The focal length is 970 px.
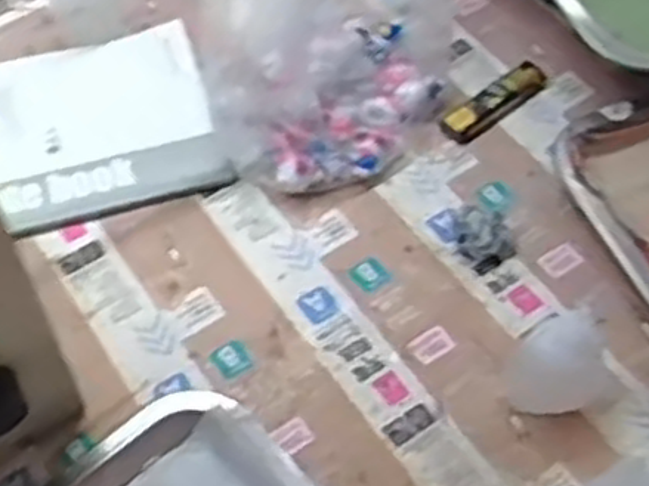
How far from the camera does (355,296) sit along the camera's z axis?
555 mm

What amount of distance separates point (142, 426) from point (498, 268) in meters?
0.218

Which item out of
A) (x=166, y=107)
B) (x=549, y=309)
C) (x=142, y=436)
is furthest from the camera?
(x=166, y=107)

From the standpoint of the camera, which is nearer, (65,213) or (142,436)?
(142,436)

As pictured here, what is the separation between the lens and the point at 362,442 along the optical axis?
510 mm

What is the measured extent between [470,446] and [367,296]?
0.100m

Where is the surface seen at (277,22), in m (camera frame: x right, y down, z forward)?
(-0.029, -0.137, 0.593)

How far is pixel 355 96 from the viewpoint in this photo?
60.3 cm

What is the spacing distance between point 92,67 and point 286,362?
24.9 cm

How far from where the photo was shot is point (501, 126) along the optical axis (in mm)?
611

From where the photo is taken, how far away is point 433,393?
0.528 metres

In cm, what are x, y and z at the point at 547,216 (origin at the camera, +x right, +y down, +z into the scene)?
(13.1, -1.6, 58.4)

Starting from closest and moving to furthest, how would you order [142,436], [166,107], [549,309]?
[142,436]
[549,309]
[166,107]

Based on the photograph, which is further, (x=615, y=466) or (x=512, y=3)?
(x=512, y=3)

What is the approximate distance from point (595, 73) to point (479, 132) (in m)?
0.083

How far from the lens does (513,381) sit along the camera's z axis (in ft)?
1.735

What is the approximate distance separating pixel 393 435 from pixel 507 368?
7.2cm

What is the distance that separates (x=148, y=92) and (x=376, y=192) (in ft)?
0.538

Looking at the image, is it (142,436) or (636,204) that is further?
(636,204)

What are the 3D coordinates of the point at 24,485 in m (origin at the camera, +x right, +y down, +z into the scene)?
(-0.154, 0.124, 0.491)

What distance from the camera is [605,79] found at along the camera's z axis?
2.030 ft

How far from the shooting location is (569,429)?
51.6 cm

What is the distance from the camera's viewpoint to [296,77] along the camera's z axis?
23.56 inches
